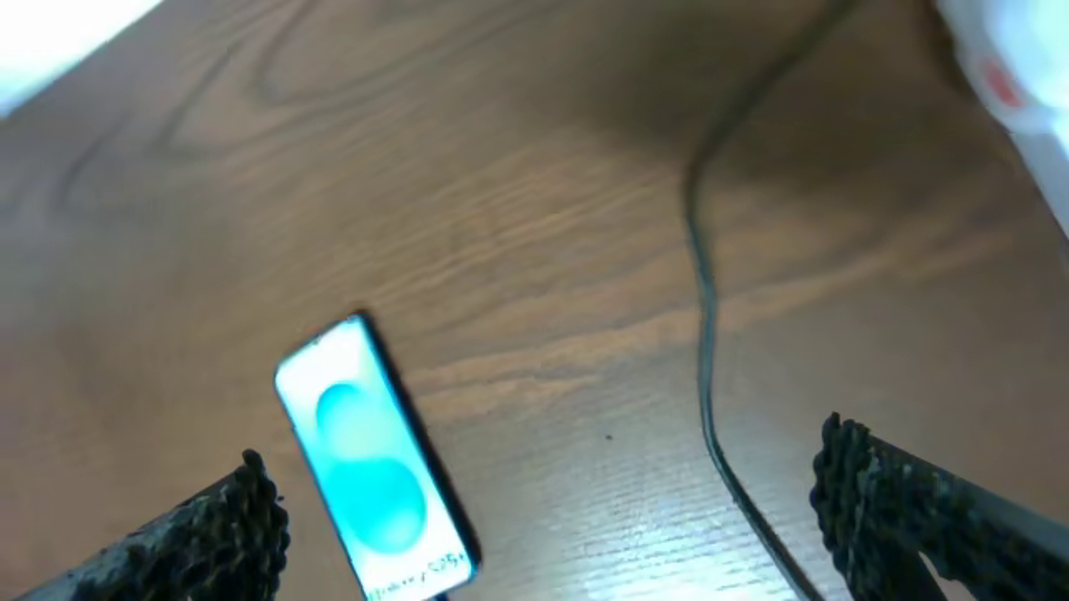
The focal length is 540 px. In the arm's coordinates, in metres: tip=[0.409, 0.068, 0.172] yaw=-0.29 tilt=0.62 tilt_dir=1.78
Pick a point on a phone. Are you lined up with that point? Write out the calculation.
Phone: at (376, 468)
Spot straight below the gripper: (650, 406)
Offset right in the image ≈ -0.150 m
Offset up in the image ≈ -0.039 m
Image right, in the arm's axes = (cos(yaw), sin(yaw)) = (cos(-0.29), sin(-0.29)) = (0.958, -0.286)
Image up, in the arm's axes = (-sin(yaw), cos(yaw)) = (0.286, 0.958)
Move = offset right × image right + offset up × image up = -0.150 × (0.958, -0.286) + (-0.039) × (0.286, 0.958) = (-0.155, 0.006) m
Goal = tip + move = (0.409, 0.068) + (-0.155, 0.006) = (0.254, 0.074) m
Length of the move = √((-0.155)² + 0.006²) = 0.155 m
Lined up (within 0.02 m)? 0.155 ≥ 0.02, so no
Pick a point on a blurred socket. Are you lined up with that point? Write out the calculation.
Blurred socket: at (1003, 60)
Spot straight below the gripper: (650, 406)
Offset right in the image ≈ 0.128 m
Offset up in the image ≈ 0.126 m
Image right, in the arm's axes = (cos(yaw), sin(yaw)) = (cos(-0.29), sin(-0.29)) = (0.958, -0.286)
Image up, in the arm's axes = (-sin(yaw), cos(yaw)) = (0.286, 0.958)
Move = offset right × image right + offset up × image up = 0.128 × (0.958, -0.286) + 0.126 × (0.286, 0.958) = (0.159, 0.084) m
Goal = tip + move = (0.409, 0.068) + (0.159, 0.084) = (0.568, 0.152) m
Length of the move = √(0.159² + 0.084²) = 0.180 m
Lined up (within 0.02 m)? 0.180 ≥ 0.02, so no
